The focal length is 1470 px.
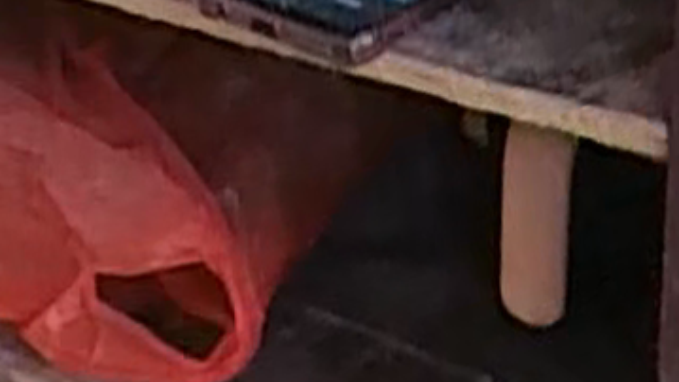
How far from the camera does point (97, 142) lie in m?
0.631

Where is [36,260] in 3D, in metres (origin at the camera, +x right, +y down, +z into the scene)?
(-0.140, 0.032, 0.682)

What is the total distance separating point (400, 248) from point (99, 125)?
0.578ft

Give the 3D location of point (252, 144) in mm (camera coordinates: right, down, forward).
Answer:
(-39, -21, 662)

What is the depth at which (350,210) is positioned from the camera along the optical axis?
738 mm

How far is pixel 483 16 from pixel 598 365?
22.8 centimetres

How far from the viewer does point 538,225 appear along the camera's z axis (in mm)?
617

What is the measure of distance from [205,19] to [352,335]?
0.814 feet

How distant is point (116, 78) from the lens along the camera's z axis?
66.7cm

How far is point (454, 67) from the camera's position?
0.430 meters

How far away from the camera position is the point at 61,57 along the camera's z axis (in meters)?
0.679

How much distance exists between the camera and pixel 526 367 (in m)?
0.651

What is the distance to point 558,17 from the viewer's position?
0.444m

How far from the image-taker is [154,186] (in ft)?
2.002

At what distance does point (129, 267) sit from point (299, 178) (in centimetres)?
10.3

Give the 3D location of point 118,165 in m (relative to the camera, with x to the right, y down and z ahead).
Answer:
(-0.094, -0.011, 0.622)

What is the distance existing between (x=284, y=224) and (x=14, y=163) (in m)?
0.130
